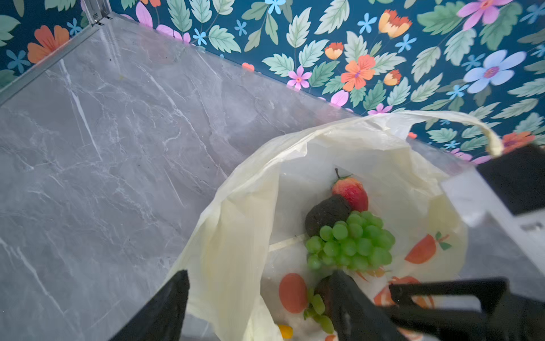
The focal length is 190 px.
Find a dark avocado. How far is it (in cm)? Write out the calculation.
Pixel: (333, 210)
Edges: (305, 226), (348, 202)
Apparent size = √((348 - 305)² + (226 - 202)²) = 49 px
Physical size ≈ 7.7 cm
Distance from the camera = focal length · physical size / apparent size = 190 · 7.7 / 49 = 29.9 cm
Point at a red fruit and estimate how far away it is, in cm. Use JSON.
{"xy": [292, 289], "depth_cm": 25.9}
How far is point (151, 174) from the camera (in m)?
0.278
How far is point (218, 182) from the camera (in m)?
0.301
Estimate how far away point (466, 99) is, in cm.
46.4
